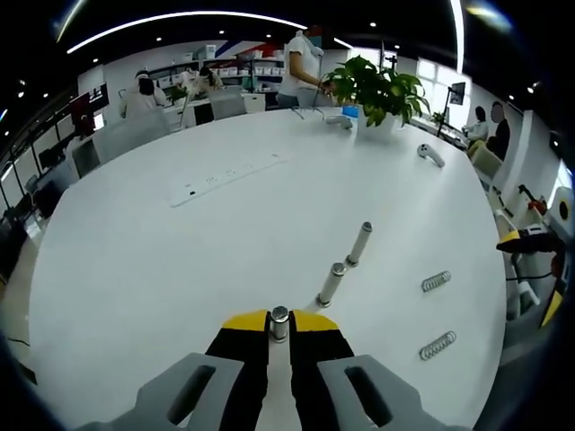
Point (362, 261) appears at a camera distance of 21.4 centimetres.
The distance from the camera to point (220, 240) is 23.6 centimetres.
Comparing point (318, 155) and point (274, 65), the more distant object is point (274, 65).
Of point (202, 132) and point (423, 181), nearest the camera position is point (423, 181).
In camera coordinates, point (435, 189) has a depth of 36.9 centimetres.
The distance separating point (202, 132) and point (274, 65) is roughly 536.0 centimetres.
